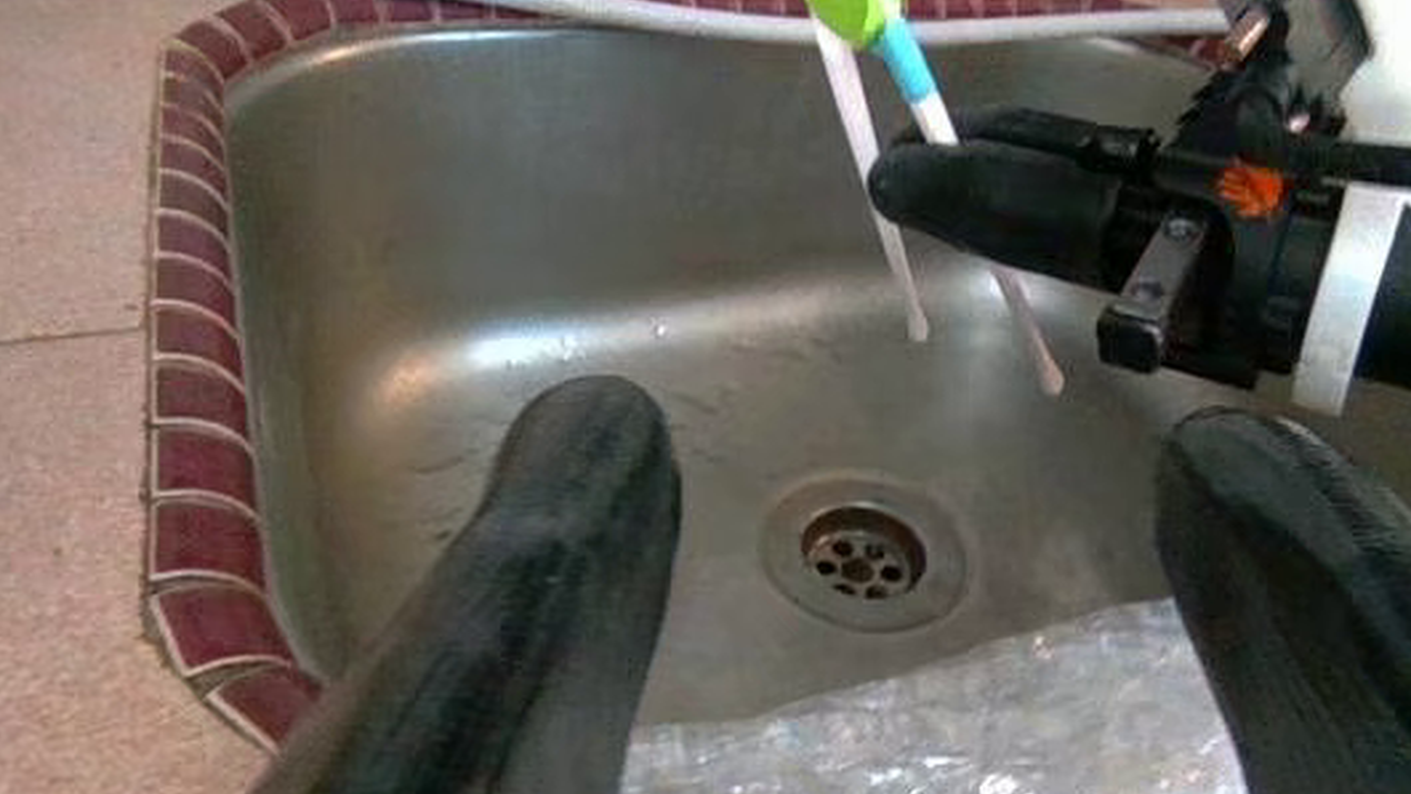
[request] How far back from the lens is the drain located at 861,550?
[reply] 17.2 inches.
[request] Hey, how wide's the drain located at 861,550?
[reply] Probably around 3.3 inches.
